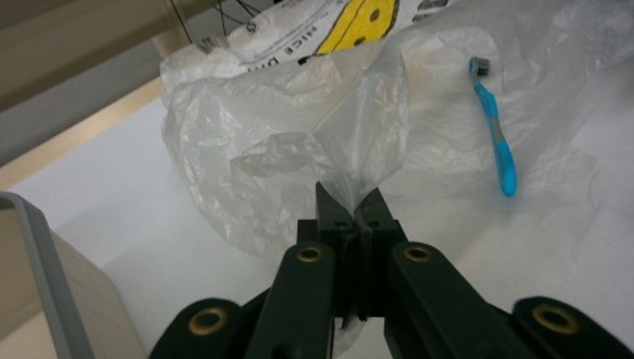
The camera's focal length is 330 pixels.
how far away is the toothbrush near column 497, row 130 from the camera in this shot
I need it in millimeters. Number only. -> 247
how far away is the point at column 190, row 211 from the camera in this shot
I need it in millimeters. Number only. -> 269
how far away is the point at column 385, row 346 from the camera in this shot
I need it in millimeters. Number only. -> 178
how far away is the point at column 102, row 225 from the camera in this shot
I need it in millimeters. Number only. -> 277
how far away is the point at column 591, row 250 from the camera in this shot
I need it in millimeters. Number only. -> 193
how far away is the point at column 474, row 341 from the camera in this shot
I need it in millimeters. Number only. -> 49
